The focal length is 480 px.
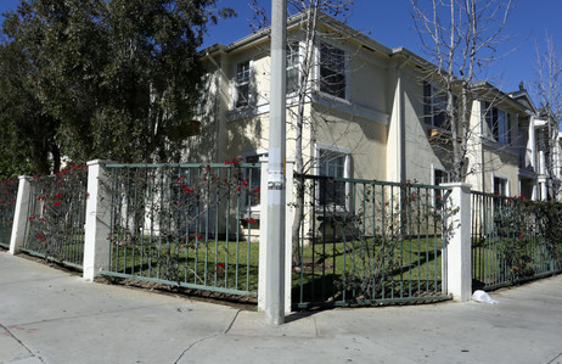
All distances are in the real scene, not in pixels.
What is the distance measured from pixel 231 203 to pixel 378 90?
402 inches

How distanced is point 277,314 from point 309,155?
819 centimetres

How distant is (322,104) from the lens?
44.4 feet

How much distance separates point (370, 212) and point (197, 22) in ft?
29.1

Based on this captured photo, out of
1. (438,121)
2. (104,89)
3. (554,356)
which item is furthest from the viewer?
(438,121)

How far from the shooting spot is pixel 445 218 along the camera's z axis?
7.58m

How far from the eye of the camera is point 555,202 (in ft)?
38.2

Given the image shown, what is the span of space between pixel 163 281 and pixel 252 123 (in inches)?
339

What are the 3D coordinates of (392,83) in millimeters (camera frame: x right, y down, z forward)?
(3859, -3419, 16301)

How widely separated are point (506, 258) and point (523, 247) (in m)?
0.79

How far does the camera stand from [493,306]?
747 cm

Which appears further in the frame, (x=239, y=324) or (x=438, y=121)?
(x=438, y=121)

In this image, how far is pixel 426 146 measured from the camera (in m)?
17.3

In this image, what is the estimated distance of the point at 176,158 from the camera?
576 inches

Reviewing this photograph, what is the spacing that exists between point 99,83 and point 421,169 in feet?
36.1

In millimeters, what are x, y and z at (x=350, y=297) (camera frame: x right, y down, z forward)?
(1007, 1656, 6941)

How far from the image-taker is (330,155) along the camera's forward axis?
13.7 m

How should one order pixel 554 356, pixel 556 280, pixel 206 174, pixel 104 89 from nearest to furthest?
1. pixel 554 356
2. pixel 206 174
3. pixel 556 280
4. pixel 104 89

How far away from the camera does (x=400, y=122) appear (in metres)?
16.0

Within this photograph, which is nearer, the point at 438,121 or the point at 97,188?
the point at 97,188

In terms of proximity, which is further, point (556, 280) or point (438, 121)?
point (438, 121)

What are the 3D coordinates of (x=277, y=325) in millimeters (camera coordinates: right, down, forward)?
(-35, 1653, 5591)

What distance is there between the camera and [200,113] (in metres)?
16.2
